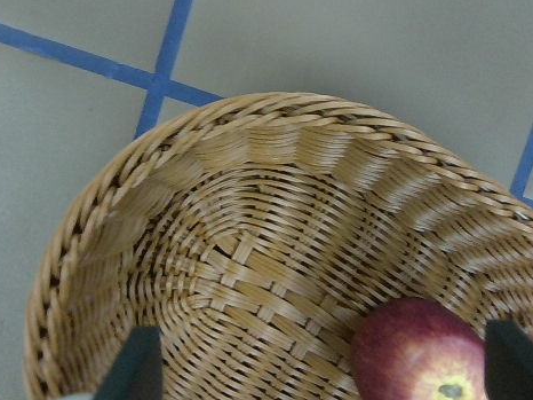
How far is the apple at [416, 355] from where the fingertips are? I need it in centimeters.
13.9

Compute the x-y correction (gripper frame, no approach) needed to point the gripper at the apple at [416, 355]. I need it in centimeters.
right: 5.8 / down: 6.5

